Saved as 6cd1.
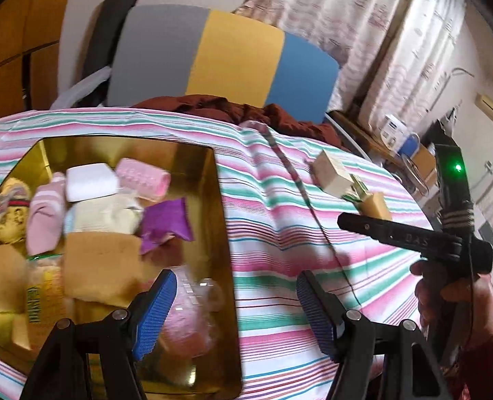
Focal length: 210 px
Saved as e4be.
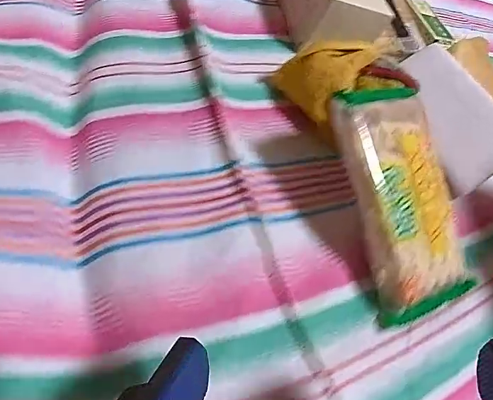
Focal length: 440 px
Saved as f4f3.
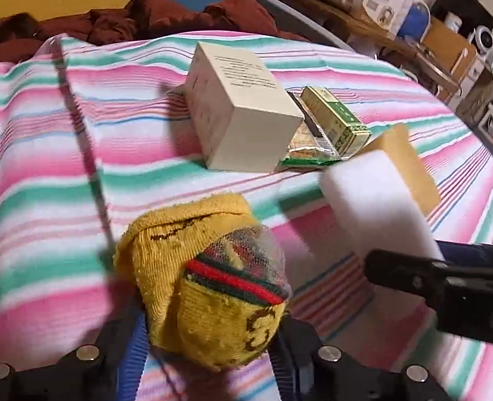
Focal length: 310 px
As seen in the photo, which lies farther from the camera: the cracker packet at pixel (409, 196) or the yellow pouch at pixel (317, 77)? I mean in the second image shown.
The yellow pouch is more distant.
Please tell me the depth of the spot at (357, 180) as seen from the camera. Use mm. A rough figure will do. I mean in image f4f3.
That's 174 mm.
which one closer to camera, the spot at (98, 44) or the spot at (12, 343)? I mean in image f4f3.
The spot at (12, 343) sits closer.
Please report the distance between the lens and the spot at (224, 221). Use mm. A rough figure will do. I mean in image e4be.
Close to 190 mm.
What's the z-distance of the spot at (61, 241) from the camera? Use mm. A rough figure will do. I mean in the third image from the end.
I'd estimate 149 mm.
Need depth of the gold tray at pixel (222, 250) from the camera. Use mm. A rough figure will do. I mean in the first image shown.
Roughly 177 mm from the viewpoint.
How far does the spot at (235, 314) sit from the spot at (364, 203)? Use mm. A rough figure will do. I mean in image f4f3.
About 111 mm.
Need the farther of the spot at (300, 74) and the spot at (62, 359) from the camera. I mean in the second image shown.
Looks like the spot at (300, 74).
